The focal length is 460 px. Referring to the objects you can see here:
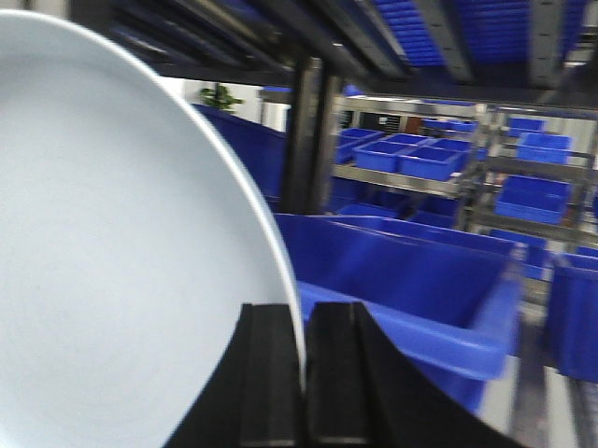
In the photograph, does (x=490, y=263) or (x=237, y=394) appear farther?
(x=490, y=263)

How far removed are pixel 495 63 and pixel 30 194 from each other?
0.938m

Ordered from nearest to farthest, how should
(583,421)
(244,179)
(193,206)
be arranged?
(244,179), (193,206), (583,421)

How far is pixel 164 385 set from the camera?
0.519ft

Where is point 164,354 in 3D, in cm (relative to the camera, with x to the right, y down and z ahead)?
(-4.5, 5.0, 15.8)

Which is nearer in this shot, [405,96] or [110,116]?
[110,116]

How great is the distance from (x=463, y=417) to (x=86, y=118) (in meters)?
0.144

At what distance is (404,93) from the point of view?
1031 millimetres

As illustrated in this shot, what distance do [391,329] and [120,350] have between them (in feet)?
0.524

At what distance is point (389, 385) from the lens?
0.265 feet

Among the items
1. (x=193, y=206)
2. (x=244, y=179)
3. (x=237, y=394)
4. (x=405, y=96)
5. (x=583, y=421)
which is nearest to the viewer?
(x=237, y=394)

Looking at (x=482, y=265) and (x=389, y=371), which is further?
(x=482, y=265)

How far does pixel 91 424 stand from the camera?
16.8cm

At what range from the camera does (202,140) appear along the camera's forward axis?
0.132 m

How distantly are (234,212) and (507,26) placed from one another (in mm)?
732

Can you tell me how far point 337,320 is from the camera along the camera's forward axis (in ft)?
0.362

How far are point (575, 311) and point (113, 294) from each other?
72.1cm

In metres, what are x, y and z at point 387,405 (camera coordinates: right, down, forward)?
(0.014, 0.032, 0.075)

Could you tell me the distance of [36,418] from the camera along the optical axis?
0.566ft

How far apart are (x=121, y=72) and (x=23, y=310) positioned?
3.90 inches

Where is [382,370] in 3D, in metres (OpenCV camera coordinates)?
(0.016, 0.030, 0.086)

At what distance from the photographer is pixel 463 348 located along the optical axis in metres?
0.248

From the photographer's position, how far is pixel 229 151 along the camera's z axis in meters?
0.130
